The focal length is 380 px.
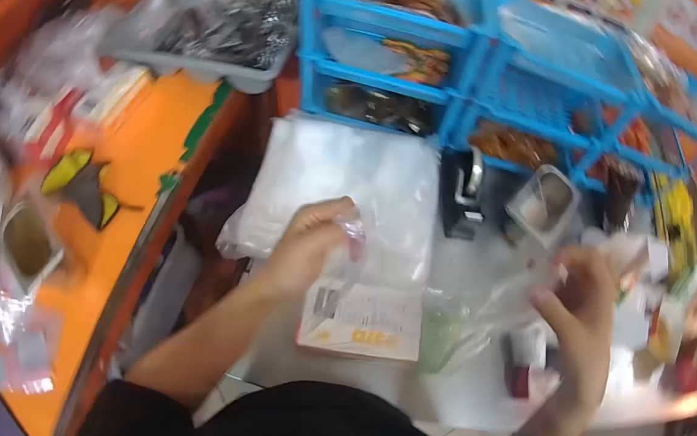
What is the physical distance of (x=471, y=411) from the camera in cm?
58.3

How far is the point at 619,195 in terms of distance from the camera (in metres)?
0.714

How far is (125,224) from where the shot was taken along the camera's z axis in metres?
0.637

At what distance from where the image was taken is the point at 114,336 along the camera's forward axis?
0.597 meters

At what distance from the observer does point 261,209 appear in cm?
60.5

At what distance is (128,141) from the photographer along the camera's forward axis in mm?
716

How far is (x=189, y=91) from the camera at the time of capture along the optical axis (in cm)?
79.4

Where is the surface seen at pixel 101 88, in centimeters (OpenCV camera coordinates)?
(-55.7, -28.6, 68.3)

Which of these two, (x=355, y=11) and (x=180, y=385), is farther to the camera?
(x=355, y=11)

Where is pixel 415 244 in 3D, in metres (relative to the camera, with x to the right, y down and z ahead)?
(0.112, 0.045, 0.621)

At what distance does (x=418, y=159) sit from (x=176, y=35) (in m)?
0.669

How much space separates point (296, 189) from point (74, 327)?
1.605 feet

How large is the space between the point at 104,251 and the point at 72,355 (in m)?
0.218

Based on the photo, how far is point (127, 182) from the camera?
0.666 meters

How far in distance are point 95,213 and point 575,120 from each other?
1027 millimetres

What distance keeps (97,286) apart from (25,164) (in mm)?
338

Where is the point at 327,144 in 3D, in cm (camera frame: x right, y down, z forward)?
(-3.8, -13.5, 68.5)

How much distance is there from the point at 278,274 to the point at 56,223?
602 millimetres

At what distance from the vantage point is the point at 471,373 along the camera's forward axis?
1.940ft
